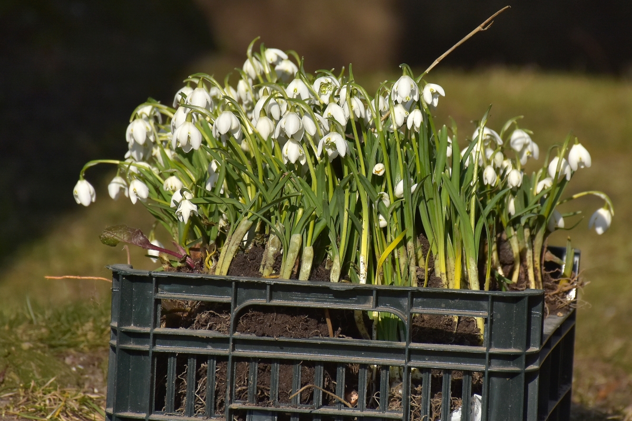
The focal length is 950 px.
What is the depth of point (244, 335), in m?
0.763
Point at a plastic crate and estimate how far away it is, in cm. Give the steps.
Location: (500, 360)
Edges: (111, 347), (570, 360)
Apparent size = √((570 − 111)² + (360 − 347)²) = 459 px
True size ≈ 37.0 cm
Depth = focal length × true size / apparent size = 950 × 37.0 / 459 = 76.6 cm
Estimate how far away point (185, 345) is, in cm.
77.2
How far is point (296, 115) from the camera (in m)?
0.796
